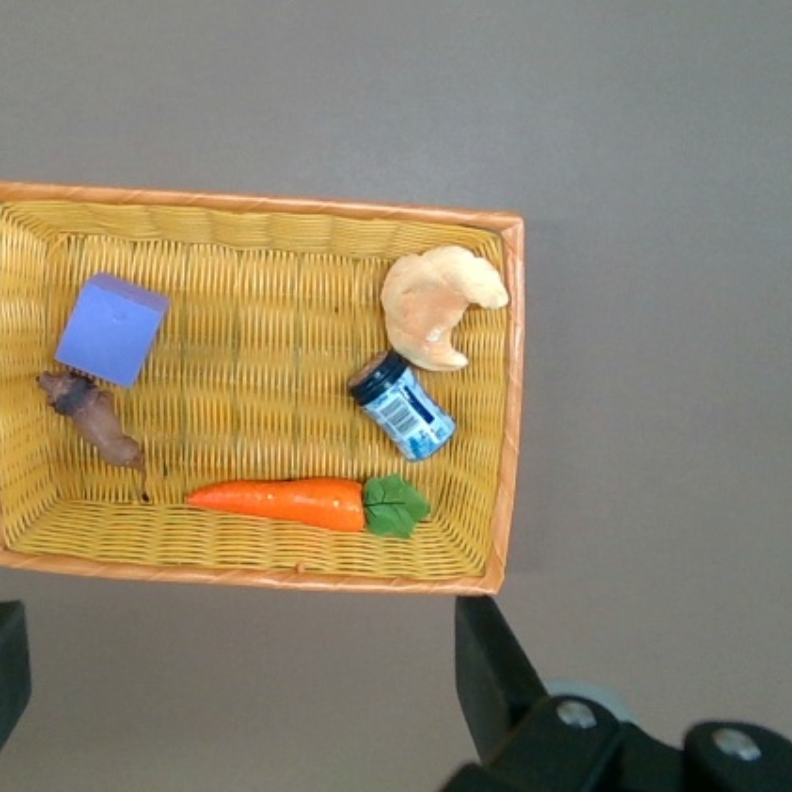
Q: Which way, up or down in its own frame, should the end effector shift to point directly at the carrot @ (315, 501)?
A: In the tool frame, pointing straight at the carrot @ (315, 501) requires the gripper to move down.
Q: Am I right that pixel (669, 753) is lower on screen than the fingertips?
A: Yes.
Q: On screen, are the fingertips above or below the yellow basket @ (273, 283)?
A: In the picture, the fingertips are below the yellow basket @ (273, 283).
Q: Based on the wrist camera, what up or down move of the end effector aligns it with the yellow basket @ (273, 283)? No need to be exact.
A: Viewed through the wrist-mounted camera, the yellow basket is displaced vertically from the gripper's boresight by 59 millimeters up.
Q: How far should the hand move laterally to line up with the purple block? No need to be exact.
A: The arm's lateral step to align the jaws with the purple block is 113 millimeters left.
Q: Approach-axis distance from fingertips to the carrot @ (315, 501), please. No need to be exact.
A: The forward offset of the carrot @ (315, 501) from the gripper's fingertips along the gripper's pointing direction is 396 millimeters.
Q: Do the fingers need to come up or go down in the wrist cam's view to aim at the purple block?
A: In the wrist camera image, pointing straight at the purple block requires the gripper to move up.
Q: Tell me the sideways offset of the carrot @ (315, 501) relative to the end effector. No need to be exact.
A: For the fingers to line up with the carrot @ (315, 501), the hand should shift 32 millimeters right.
